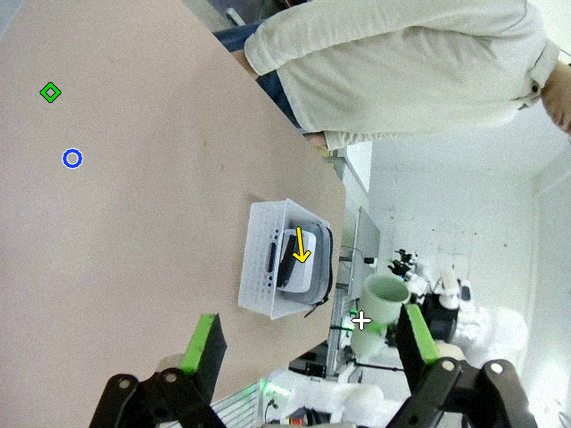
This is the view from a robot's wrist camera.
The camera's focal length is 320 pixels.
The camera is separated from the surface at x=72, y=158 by 25.9 cm.
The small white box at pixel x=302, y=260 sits 68.7 cm from the camera.
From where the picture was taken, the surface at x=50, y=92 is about 22.2 cm away.
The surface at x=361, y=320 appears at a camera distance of 55.0 cm.
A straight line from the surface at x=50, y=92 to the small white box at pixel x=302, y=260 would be 56.3 cm long.
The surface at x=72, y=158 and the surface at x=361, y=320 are 50.2 cm apart.
